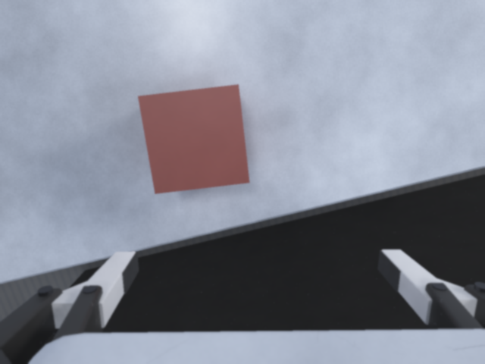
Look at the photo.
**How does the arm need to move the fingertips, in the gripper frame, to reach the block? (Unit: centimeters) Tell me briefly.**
It needs 3.2 centimetres to the left, 5.0 centimetres up and 4.2 centimetres forward.

